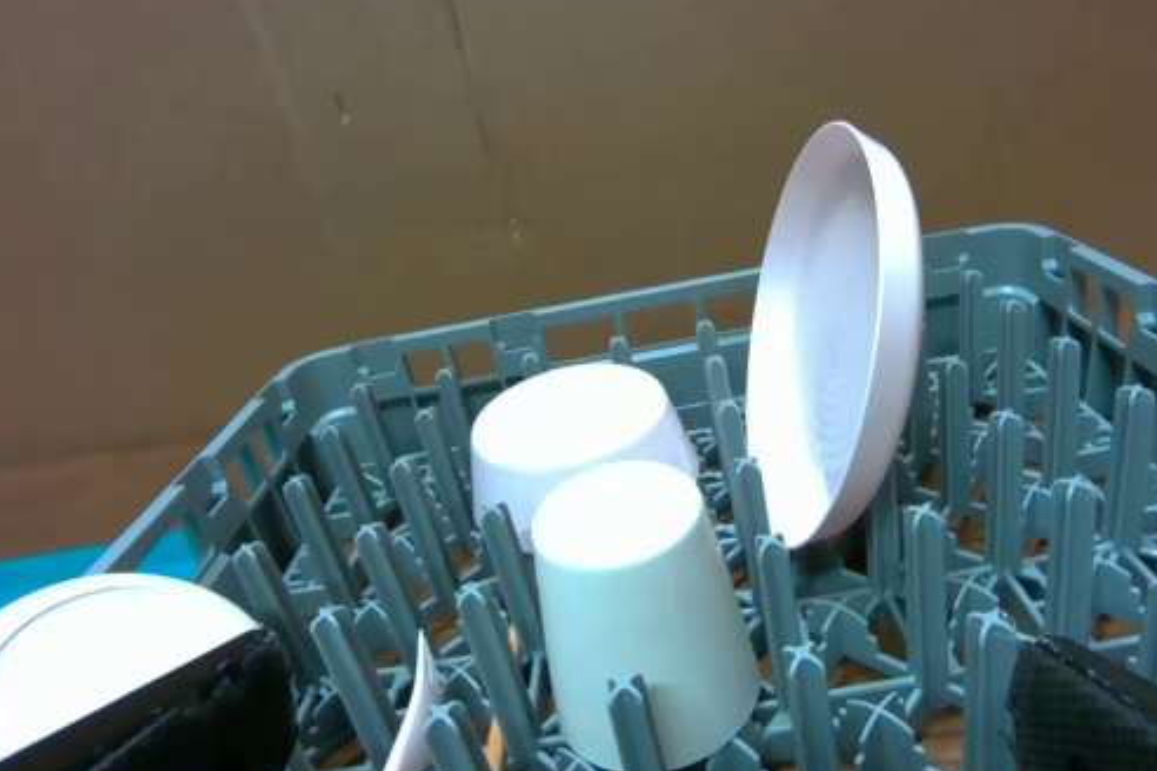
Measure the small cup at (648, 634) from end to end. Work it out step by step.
Real span ≈ 10.1 cm
Opposite edges: (621, 464), (670, 770)
Span in the image = √((670 - 621)² + (770 - 464)²) = 310 px
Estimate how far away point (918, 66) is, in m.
0.526
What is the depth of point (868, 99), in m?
0.537
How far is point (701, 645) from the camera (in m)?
0.243
